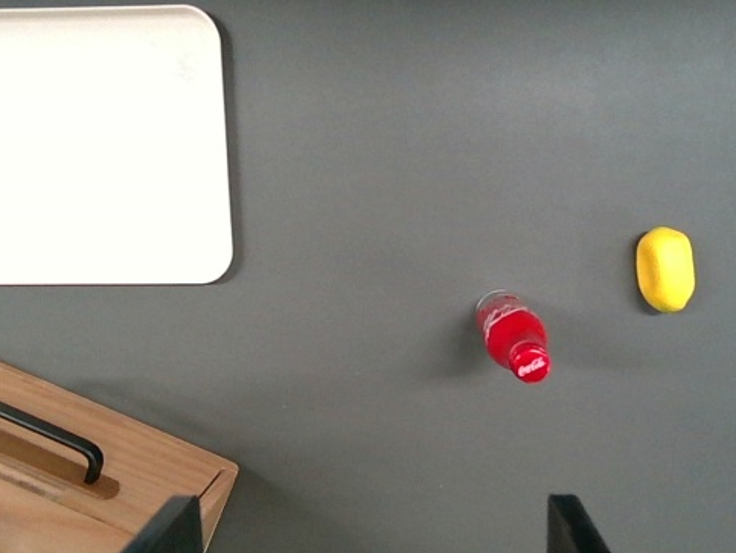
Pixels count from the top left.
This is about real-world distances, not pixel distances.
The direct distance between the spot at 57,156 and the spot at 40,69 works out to 82 mm.
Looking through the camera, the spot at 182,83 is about 584 mm away.
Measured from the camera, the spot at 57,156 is 602 mm away.
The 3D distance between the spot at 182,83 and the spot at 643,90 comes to 444 mm.
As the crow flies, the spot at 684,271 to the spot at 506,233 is 172 mm.
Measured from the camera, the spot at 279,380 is 617 mm away.
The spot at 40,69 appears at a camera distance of 593 mm.
